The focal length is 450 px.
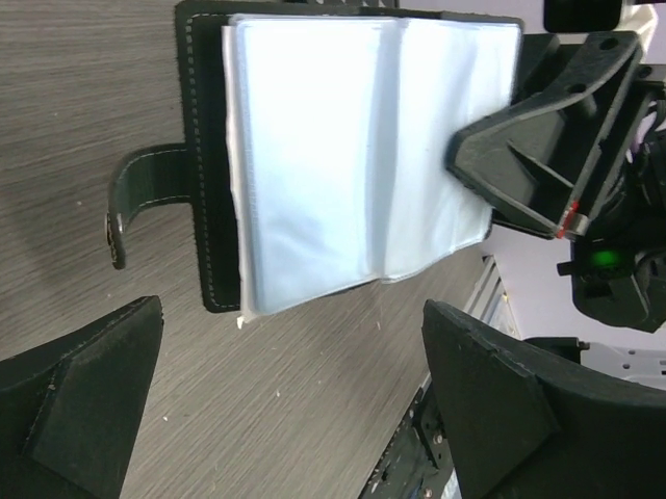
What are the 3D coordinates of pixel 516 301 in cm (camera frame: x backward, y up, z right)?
(-81.3, -9.2, 32.0)

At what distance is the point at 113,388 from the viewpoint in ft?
0.35

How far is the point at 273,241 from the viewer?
14.4cm

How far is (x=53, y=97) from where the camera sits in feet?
0.77

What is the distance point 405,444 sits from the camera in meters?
0.46

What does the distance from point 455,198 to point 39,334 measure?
0.20 metres

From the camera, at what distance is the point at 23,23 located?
0.743 feet

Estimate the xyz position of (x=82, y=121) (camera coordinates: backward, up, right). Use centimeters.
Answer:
(-24.4, 7.3, -14.3)

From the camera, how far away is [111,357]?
0.10 m

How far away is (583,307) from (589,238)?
0.05 m

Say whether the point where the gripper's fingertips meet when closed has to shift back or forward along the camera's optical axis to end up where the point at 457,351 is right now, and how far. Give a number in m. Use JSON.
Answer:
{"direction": "back", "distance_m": 0.030}

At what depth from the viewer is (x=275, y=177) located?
0.14 metres

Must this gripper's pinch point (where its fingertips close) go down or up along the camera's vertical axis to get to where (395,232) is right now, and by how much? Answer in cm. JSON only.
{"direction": "up", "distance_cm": 2.5}

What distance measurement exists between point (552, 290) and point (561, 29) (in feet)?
1.94

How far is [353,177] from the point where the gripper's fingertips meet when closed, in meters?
0.05

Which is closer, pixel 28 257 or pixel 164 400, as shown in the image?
pixel 28 257

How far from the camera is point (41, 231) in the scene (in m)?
0.22

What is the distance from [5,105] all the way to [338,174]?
0.600 feet

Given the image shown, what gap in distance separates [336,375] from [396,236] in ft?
0.80

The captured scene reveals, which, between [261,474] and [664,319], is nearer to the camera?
[261,474]

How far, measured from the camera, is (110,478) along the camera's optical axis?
104mm

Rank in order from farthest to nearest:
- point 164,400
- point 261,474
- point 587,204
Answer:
1. point 261,474
2. point 164,400
3. point 587,204

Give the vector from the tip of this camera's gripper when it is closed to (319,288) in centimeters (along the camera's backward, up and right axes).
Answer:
(-1.3, 0.5, 1.0)

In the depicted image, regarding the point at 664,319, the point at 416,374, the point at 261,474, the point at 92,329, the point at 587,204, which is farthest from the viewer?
the point at 416,374

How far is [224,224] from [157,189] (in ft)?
0.08

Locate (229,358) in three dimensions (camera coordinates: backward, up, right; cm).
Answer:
(-29.9, -7.4, -7.0)

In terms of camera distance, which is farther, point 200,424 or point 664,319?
point 664,319
